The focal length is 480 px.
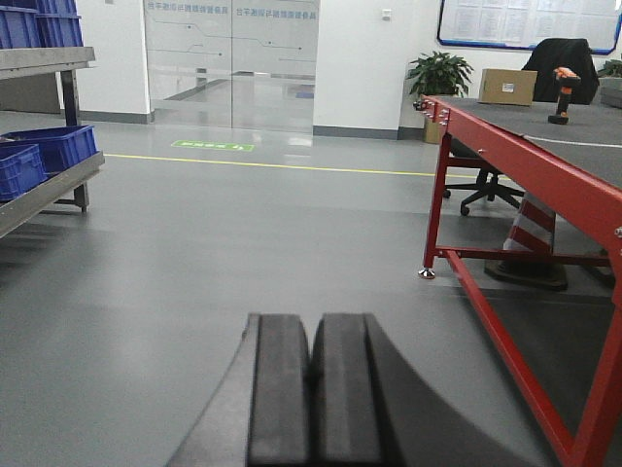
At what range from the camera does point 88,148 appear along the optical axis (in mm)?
2481

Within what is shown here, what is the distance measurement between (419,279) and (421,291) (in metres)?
0.106

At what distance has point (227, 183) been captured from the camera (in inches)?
136.35

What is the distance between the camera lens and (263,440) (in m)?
0.079

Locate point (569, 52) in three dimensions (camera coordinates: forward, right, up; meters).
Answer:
(2.969, 1.570, 1.019)

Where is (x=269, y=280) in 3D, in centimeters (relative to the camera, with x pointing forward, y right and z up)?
(211.1, -18.5, -27.3)

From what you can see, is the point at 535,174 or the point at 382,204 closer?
the point at 535,174

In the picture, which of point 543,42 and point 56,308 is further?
point 543,42

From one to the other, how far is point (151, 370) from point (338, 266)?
1.019 meters

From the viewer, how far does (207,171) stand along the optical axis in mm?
3709

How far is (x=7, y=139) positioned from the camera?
2.449 metres

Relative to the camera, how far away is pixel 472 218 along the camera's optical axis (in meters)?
3.039

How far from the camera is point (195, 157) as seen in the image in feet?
13.481

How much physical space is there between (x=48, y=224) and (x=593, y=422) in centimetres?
256.4

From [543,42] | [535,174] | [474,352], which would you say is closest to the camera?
[535,174]

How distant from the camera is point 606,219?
0.878 meters

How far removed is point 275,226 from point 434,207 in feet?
3.157

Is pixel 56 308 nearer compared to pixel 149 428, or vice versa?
pixel 149 428

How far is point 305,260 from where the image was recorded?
233.0 centimetres

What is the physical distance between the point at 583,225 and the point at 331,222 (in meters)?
1.926

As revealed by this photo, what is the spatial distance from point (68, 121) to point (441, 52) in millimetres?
4019

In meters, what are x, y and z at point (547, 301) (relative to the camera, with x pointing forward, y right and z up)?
(2.096, 1.017, -0.356)

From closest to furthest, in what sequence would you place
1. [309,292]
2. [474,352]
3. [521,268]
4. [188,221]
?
[474,352], [309,292], [521,268], [188,221]
